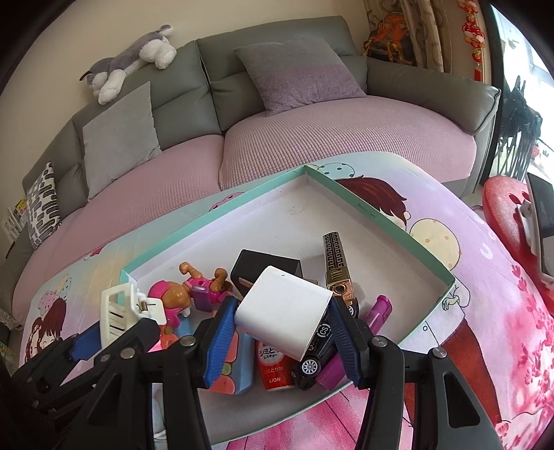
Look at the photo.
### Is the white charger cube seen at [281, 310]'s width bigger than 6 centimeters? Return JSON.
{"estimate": false}

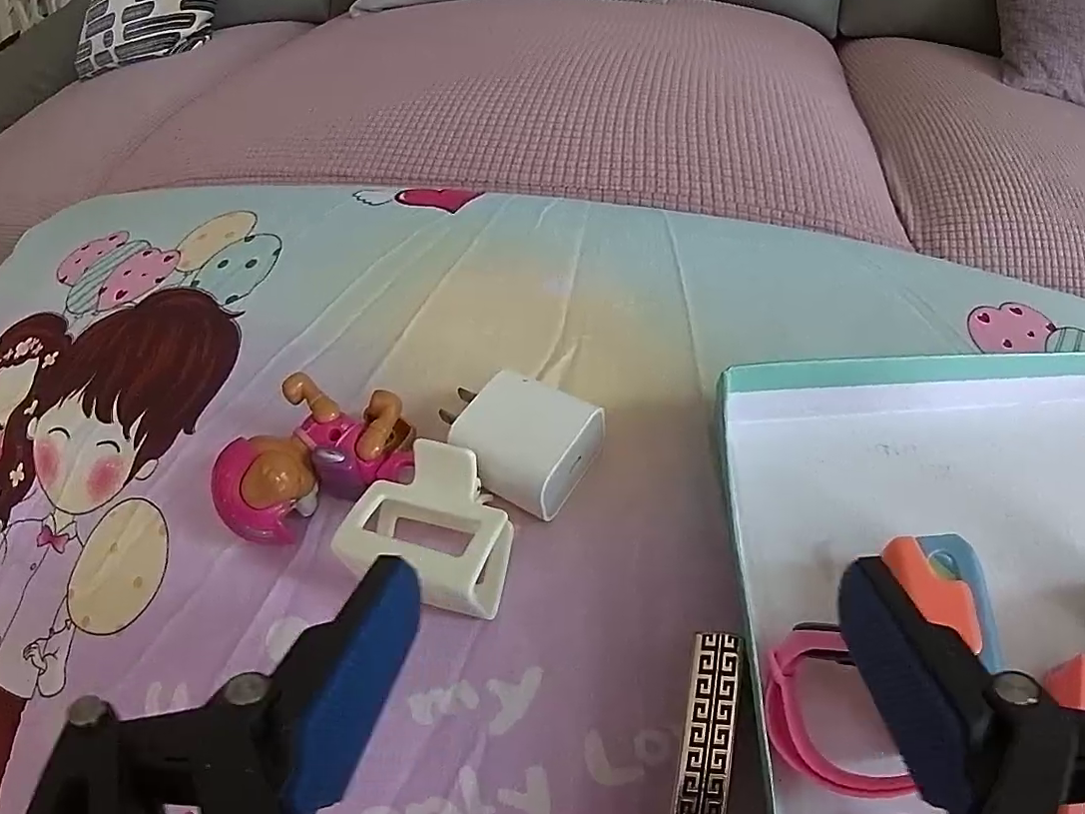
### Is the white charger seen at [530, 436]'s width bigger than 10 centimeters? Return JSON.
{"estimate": false}

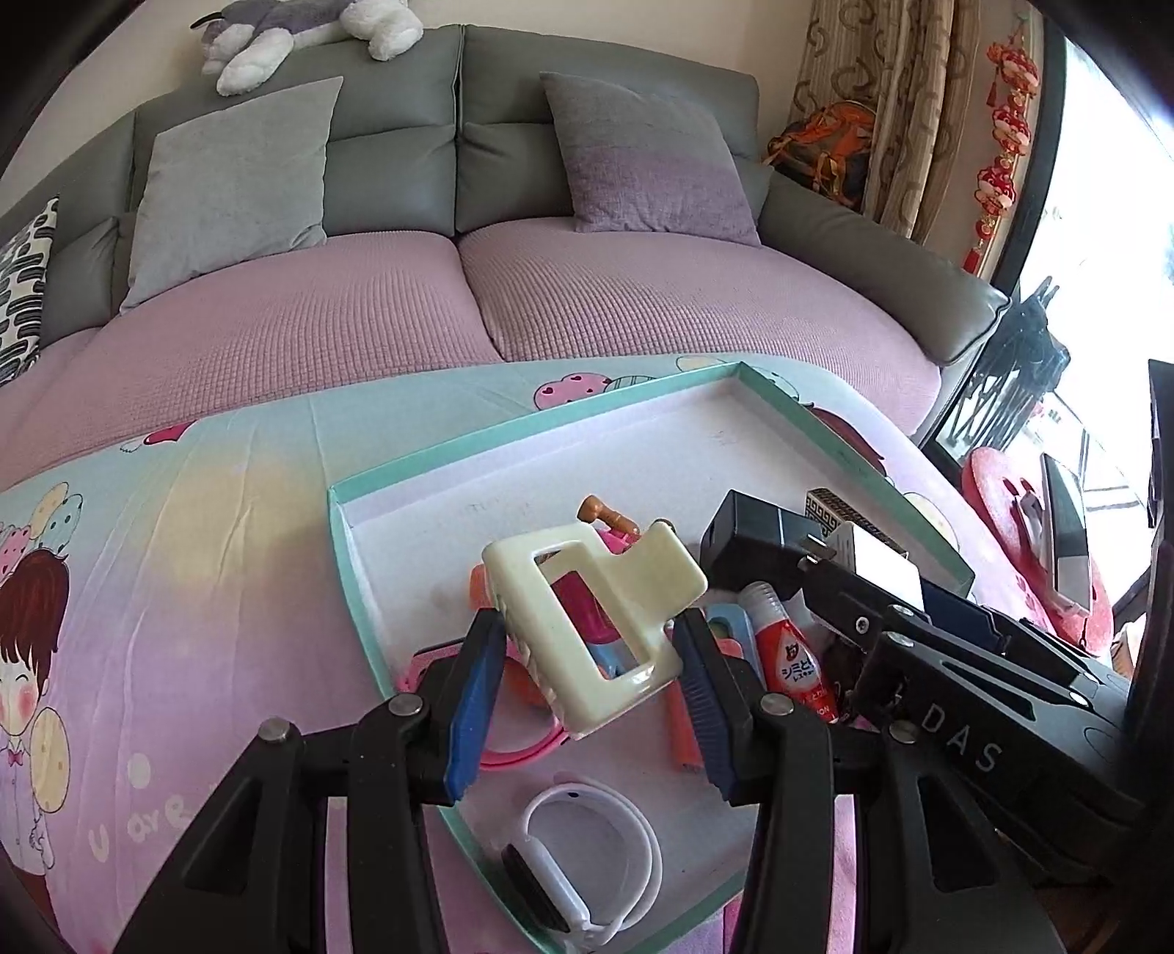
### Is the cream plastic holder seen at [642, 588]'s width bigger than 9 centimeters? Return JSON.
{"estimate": false}

